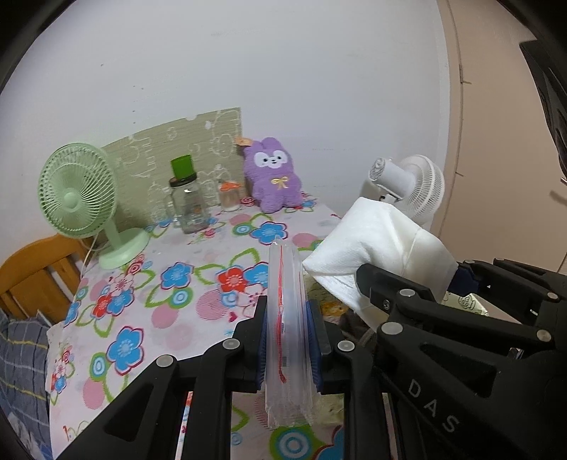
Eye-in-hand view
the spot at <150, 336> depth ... 270 millimeters
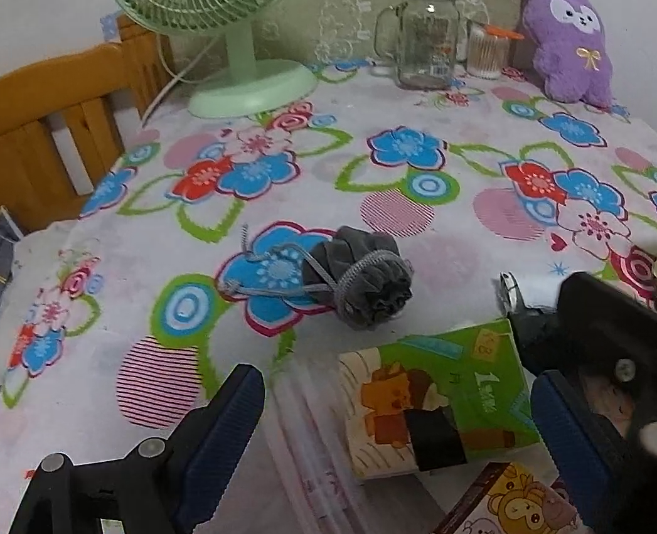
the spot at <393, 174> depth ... 311 millimeters
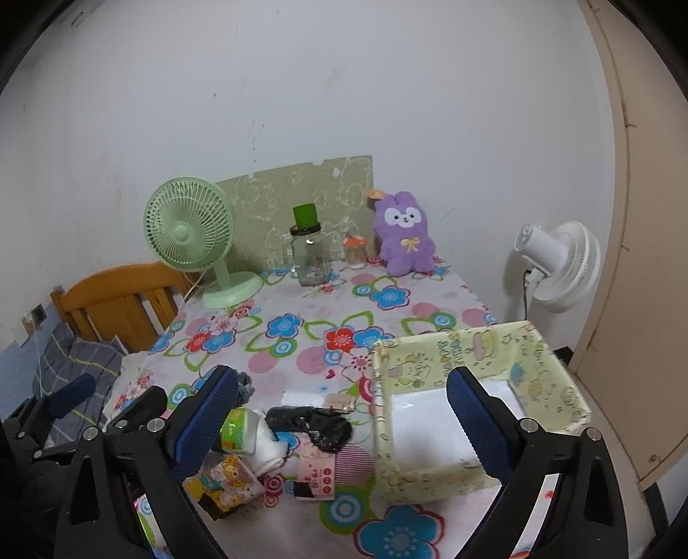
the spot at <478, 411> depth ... 82 millimeters
